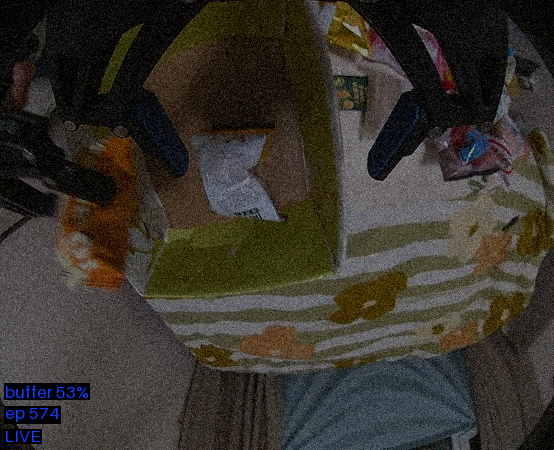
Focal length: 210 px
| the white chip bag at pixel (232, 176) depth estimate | 8.4in |
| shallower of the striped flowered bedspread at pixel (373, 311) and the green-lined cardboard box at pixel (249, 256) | the green-lined cardboard box |
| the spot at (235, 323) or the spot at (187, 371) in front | the spot at (235, 323) |
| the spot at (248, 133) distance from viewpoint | 8.4in |
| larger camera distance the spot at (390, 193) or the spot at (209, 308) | the spot at (209, 308) |
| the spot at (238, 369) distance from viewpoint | 40.6in |
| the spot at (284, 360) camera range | 34.7in |
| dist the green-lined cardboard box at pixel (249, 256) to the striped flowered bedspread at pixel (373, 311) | 24.8in |
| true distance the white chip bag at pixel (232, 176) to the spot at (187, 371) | 50.1in |
